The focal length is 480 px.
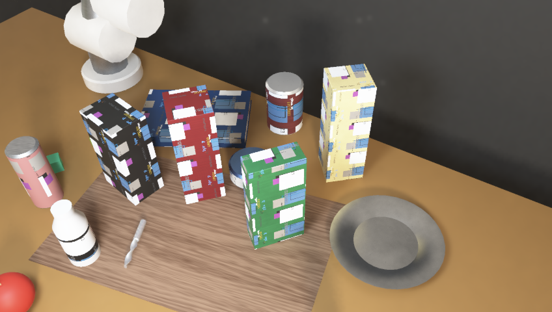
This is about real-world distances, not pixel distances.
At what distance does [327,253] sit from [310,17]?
2.000 feet

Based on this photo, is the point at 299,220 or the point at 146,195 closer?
the point at 299,220

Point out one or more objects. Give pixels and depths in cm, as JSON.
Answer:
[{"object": "can", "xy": [284, 103], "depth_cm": 92.9}, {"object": "box", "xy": [275, 194], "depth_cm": 71.7}]

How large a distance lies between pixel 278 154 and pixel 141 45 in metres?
1.07

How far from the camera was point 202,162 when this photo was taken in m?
0.81

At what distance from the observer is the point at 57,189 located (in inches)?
33.83

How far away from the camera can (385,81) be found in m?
1.15

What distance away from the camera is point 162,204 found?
0.87 metres

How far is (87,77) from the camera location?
1.09m

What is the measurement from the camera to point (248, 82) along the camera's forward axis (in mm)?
1416

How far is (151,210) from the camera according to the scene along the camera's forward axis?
859 millimetres

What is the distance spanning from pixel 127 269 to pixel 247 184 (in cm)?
25.1

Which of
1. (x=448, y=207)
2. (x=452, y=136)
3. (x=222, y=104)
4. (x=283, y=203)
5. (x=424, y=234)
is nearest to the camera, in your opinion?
(x=283, y=203)

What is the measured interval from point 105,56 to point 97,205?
0.34 meters

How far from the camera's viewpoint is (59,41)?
1.26 meters

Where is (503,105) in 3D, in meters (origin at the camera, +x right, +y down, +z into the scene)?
(0.478, -0.106, 1.018)

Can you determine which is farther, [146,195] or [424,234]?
[146,195]

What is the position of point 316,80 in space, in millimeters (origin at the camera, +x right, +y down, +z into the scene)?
(105, -196, 1266)
